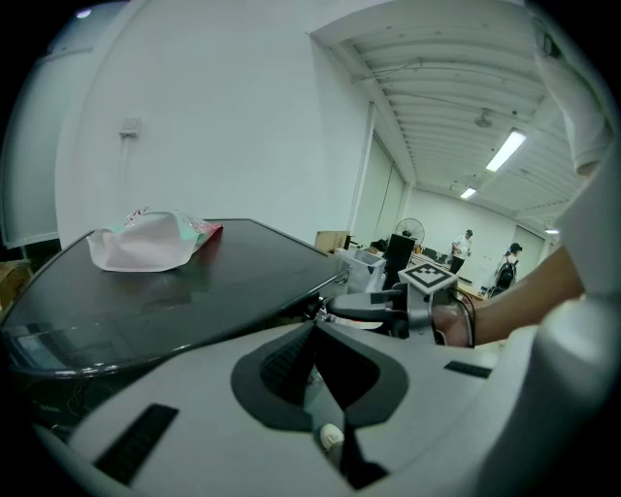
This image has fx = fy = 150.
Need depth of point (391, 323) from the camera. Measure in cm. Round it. 15 centimeters
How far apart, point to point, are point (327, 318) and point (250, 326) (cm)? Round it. 11 centimeters
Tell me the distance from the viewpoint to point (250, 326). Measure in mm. 115 millimeters
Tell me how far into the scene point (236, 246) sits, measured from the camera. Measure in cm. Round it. 28 centimeters
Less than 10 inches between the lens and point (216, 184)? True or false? false
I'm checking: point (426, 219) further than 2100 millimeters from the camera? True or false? true
